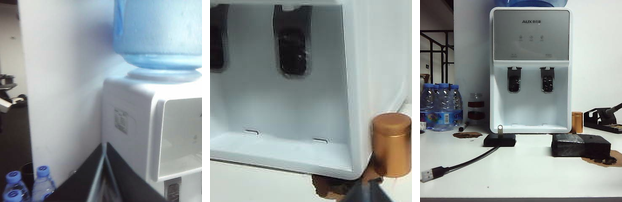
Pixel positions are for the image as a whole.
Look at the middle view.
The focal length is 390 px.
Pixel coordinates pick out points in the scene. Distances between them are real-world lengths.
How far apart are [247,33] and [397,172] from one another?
0.240m

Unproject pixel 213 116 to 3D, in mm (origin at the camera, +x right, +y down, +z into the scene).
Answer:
(-129, 20, 550)

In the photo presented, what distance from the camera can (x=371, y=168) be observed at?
1.574 feet

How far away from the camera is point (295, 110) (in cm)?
50.6

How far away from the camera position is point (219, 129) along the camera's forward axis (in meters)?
0.563

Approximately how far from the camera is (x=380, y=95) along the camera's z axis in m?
0.485

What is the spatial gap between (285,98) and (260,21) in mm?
101

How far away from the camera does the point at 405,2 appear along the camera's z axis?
0.572 m

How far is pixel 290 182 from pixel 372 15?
21.5 centimetres

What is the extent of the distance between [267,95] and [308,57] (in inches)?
4.53

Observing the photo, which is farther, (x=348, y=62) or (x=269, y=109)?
(x=269, y=109)

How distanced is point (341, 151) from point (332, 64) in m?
0.114

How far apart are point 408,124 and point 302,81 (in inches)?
5.34

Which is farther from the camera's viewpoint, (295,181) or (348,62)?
(295,181)

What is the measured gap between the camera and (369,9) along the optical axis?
418 mm

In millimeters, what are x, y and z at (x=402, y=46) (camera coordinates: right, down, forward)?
(135, -81, 578)

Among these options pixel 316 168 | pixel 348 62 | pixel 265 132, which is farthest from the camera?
pixel 265 132

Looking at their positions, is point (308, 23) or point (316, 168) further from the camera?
point (316, 168)

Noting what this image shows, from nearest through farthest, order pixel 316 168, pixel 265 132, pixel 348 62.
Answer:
1. pixel 348 62
2. pixel 316 168
3. pixel 265 132

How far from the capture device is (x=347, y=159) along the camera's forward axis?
472 mm

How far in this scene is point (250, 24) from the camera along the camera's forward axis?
46.3cm

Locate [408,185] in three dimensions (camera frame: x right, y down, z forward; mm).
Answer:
(111, 96, 446)

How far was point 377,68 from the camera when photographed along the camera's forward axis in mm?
462
